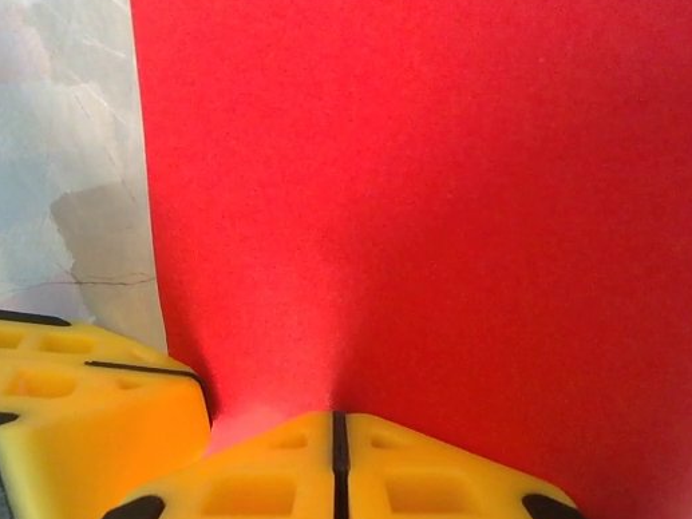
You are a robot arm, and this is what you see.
lens-to-surface at (x=12, y=455) distance (inches): 3
the surface at (x=142, y=151) distance from the surface at (x=624, y=308) (inches): 3
true distance the surface at (x=12, y=455) to the surface at (x=329, y=32) (inches): 3
the surface at (x=142, y=151) range from camera (inches): 4
